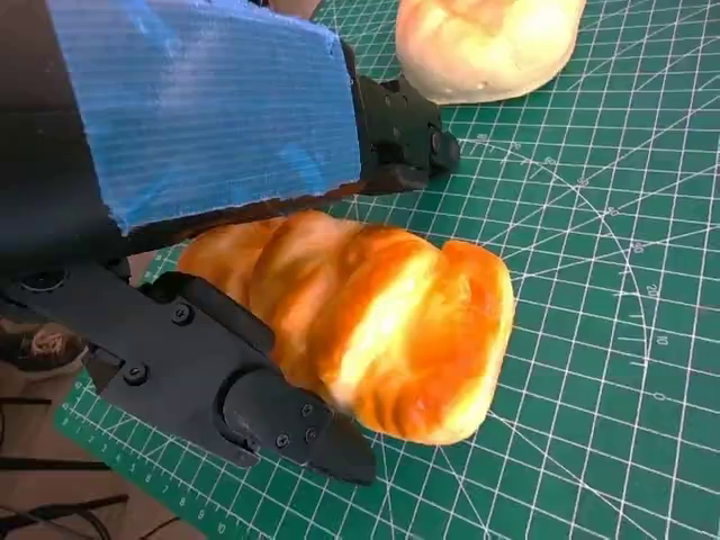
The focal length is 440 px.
the surface at (561,354) camera depth (centimetres) = 13.3
depth to the surface at (447,413) (centimetres) = 10.7
range to the surface at (411,421) (centimetres) = 11.0
distance camera to the surface at (524,498) (centimetres) = 12.1
depth excess of the surface at (118,492) over the surface at (394,203) (centimetres) = 92.3
the surface at (602,214) distance from lens (centimetres) = 14.7
d(the surface at (561,354), the surface at (118,492)) (centimetres) = 129.5
Euclidean the surface at (524,498)–the surface at (602,214) (centimetres) = 9.3
